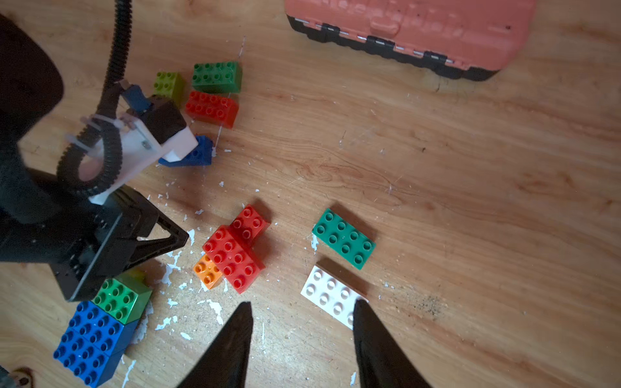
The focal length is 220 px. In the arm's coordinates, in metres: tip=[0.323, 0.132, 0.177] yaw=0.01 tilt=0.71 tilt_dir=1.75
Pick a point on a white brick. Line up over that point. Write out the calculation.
White brick: at (330, 295)
Where the gripper would land: (324, 273)
Offset right in the picture: about 0.007 m
Offset up in the picture: about -0.020 m
Picture right, in the arm's axes = (cos(yaw), sin(yaw)) = (cos(0.01), sin(0.01)) = (1.000, 0.010)
Picture up, in the arm's axes = (-sin(yaw), cos(yaw)) = (-0.010, 1.000)
Move = offset right * picture right + offset up * picture up = 0.007 * (1.000, 0.010) + (-0.020) * (-0.010, 1.000) = (0.007, -0.020) m
Goal = tip + move = (0.323, 0.132) + (0.007, -0.020) = (0.330, 0.112) m
Distance to move = sqrt(0.007^2 + (-0.020)^2) = 0.021 m
Lined up before the move (within 0.02 m)? 0.021 >= 0.02, so no
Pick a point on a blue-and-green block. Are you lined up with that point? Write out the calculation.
Blue-and-green block: at (97, 331)
Where the gripper would land: (324, 273)
Offset right in the picture: about -0.247 m
Offset up in the picture: about -0.063 m
Picture right, in the arm's axes = (cos(yaw), sin(yaw)) = (cos(0.01), sin(0.01)) = (1.000, 0.010)
Picture up, in the arm's axes = (-sin(yaw), cos(yaw)) = (-0.010, 1.000)
Move = offset right * picture right + offset up * picture up = -0.247 * (1.000, 0.010) + (-0.063) * (-0.010, 1.000) = (-0.246, -0.065) m
Goal = tip + move = (0.323, 0.132) + (-0.246, -0.065) = (0.077, 0.067) m
Distance to move = sqrt((-0.246)^2 + (-0.065)^2) = 0.254 m
Lined up (within 0.02 m)? 0.254 >= 0.02, so no
